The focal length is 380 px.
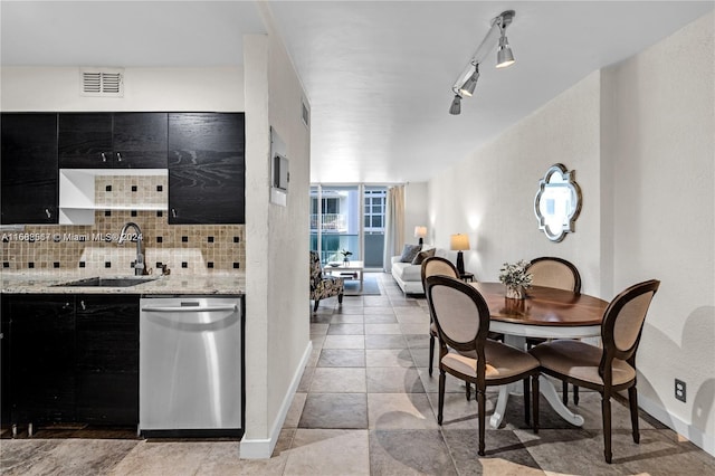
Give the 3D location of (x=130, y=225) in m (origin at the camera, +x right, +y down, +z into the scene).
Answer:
(-1.69, -0.10, 2.83)

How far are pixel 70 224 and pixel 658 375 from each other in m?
4.12

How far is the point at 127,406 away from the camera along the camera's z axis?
89.3 inches

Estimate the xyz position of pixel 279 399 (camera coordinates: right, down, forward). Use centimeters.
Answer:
(-50, 103, 243)

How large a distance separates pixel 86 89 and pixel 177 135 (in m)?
0.73

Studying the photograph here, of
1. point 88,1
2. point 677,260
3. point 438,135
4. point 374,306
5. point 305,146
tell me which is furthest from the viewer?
point 374,306

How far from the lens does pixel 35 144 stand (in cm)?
253

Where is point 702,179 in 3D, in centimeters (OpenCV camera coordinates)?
(198, -34, 219)

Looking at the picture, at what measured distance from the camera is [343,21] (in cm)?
221

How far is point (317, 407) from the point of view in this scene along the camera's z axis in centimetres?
269

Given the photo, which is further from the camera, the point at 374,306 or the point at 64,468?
the point at 374,306

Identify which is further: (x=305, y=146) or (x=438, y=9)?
(x=305, y=146)

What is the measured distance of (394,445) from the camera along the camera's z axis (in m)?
2.23

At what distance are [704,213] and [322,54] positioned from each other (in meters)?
2.53

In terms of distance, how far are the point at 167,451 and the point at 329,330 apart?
2652 mm

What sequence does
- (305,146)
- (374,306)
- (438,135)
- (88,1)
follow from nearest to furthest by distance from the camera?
(88,1) → (305,146) → (438,135) → (374,306)

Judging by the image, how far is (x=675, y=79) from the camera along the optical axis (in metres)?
2.36

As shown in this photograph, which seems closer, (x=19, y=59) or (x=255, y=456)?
(x=255, y=456)

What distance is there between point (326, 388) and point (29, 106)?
2890 mm

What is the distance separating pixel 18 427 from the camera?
7.68 feet

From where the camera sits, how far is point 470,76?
2529mm

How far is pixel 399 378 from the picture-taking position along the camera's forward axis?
3.21 meters

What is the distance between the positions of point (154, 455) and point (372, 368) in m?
1.83
